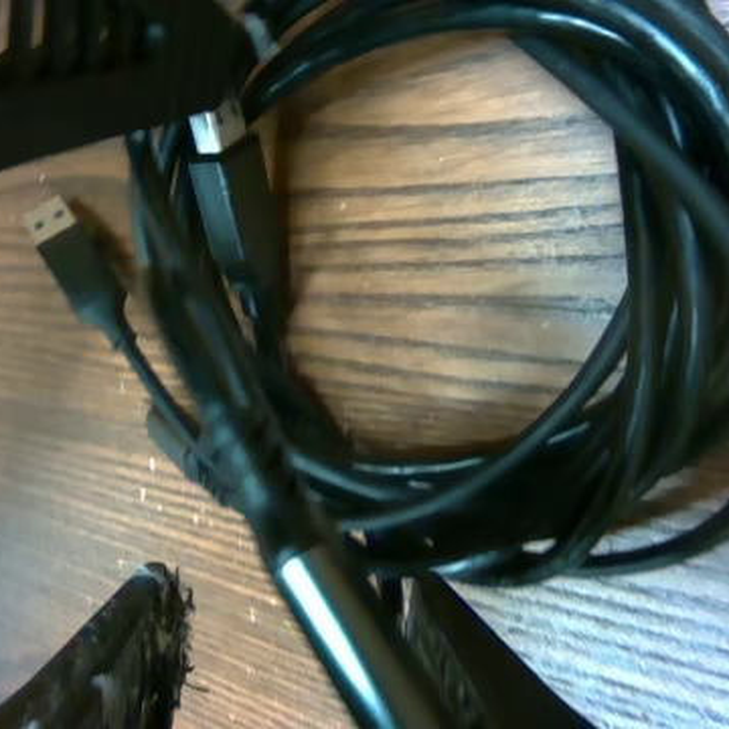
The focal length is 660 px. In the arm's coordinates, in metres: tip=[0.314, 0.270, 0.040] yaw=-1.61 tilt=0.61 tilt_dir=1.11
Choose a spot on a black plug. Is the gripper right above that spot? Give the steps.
Black plug: at (73, 244)
Spot straight below the gripper: (396, 523)
Gap right in the image ~ -0.101 m
Gap up in the image ~ 0.049 m
Image right, in the arm's axes = (cos(yaw), sin(yaw)) = (cos(-1.61), sin(-1.61)) = (-0.039, -0.999)
Image up, in the arm's axes = (-sin(yaw), cos(yaw)) = (0.999, -0.039)
Move = gap right * image right + gap up * image up = -0.101 * (-0.039, -0.999) + 0.049 * (0.999, -0.039) = (0.053, 0.099) m
New position = tip + move = (0.314, 0.270) + (0.053, 0.099) = (0.367, 0.369) m
Length of the move = sqrt(0.053**2 + 0.099**2) = 0.112 m
Lined up (within 0.02 m)? 0.112 >= 0.02, so no
